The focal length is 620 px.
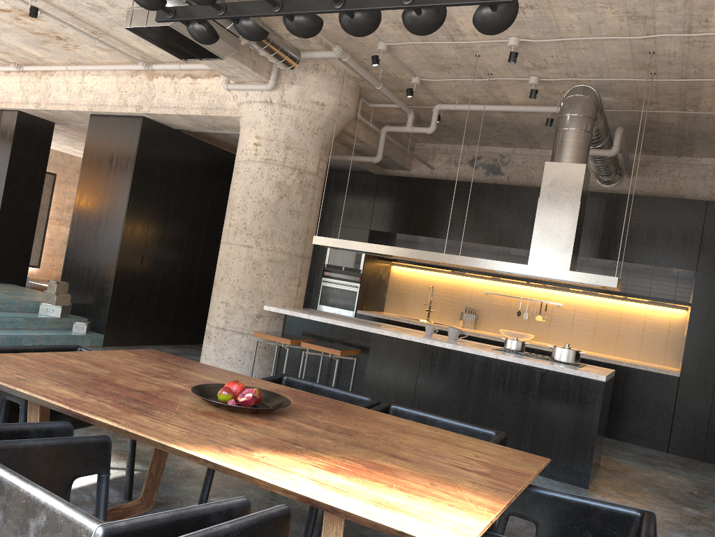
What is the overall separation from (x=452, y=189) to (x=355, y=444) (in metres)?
6.78

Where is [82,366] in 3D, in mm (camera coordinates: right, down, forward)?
(-1323, 468, 2975)

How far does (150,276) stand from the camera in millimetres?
8513

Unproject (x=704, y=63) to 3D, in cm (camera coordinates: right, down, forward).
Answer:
(308, -181, 549)

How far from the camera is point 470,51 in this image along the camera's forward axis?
20.0 ft

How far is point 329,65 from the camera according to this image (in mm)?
6784

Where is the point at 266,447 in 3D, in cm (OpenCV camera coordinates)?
(-32, 62, 215)

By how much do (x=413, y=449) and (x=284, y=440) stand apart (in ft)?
1.75

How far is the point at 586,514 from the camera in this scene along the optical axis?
2325 millimetres

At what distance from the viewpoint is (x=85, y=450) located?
209 centimetres

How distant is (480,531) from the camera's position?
1708mm

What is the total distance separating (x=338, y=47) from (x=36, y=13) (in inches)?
120

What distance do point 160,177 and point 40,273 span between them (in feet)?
33.0

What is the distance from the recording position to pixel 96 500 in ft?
7.18

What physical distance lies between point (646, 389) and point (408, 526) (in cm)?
674

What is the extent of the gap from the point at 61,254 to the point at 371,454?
55.5 ft

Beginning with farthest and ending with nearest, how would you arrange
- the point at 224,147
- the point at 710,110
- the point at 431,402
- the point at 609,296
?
1. the point at 224,147
2. the point at 609,296
3. the point at 710,110
4. the point at 431,402

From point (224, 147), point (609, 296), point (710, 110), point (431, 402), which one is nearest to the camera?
point (431, 402)

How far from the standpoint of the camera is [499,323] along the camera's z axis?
9.33 m

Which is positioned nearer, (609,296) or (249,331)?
(249,331)

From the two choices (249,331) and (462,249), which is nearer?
(249,331)

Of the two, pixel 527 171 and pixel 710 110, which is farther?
pixel 527 171

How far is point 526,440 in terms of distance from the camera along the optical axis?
5.37 metres
